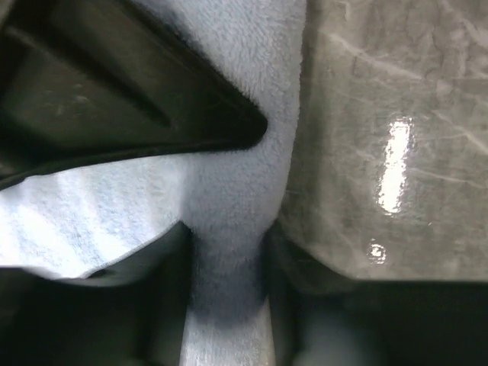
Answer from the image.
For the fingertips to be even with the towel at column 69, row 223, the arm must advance 1.4 centimetres.
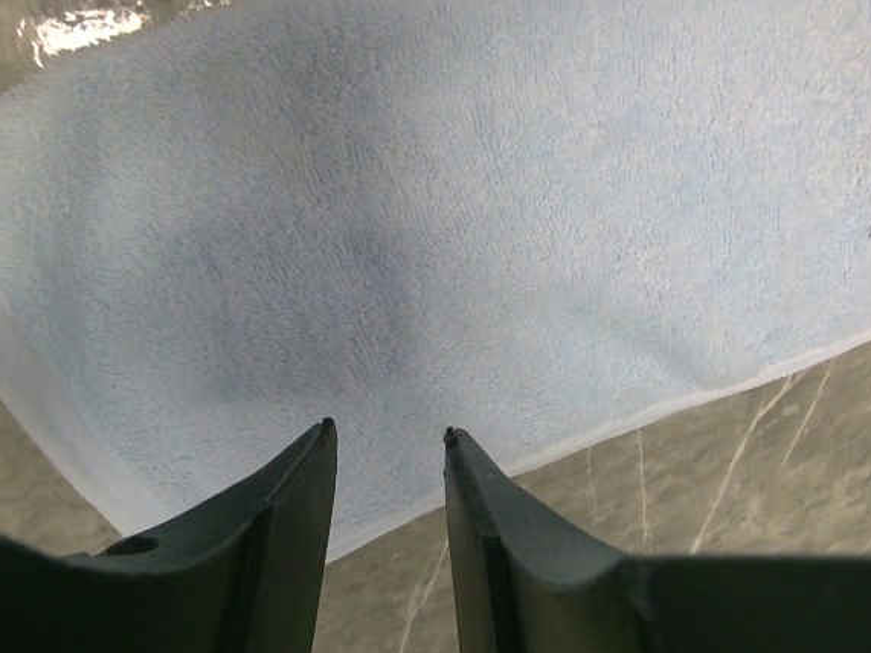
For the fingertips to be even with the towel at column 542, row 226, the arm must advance 7.1 centimetres.
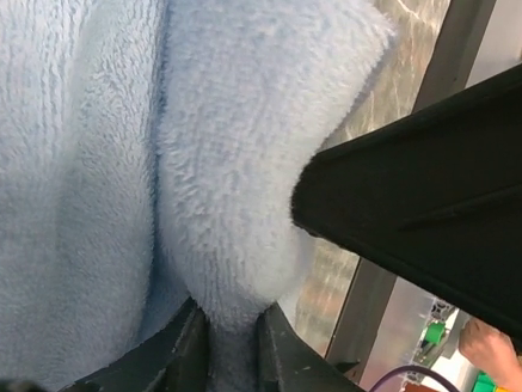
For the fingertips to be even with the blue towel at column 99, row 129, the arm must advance 1.1 centimetres.
